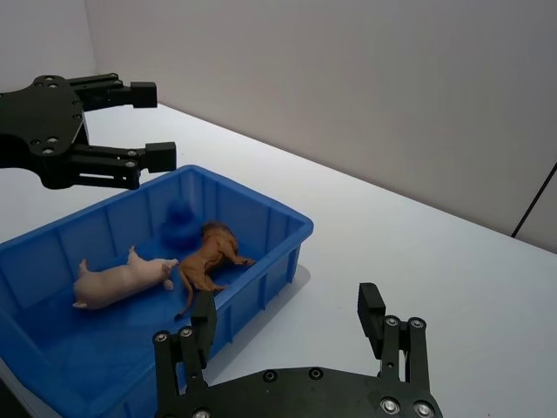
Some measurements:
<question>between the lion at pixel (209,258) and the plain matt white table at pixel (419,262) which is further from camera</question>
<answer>the plain matt white table</answer>
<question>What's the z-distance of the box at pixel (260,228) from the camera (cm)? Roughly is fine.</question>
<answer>37 cm</answer>
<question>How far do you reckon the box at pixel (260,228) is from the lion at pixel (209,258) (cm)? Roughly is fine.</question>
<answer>7 cm</answer>
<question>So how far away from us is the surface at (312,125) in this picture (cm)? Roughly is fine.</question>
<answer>58 cm</answer>
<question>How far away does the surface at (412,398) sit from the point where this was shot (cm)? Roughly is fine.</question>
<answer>10 cm</answer>
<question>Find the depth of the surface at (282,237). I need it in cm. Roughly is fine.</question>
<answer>36 cm</answer>
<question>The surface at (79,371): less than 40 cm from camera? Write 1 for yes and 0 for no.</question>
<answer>1</answer>
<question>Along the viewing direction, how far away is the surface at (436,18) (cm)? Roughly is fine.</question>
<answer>42 cm</answer>
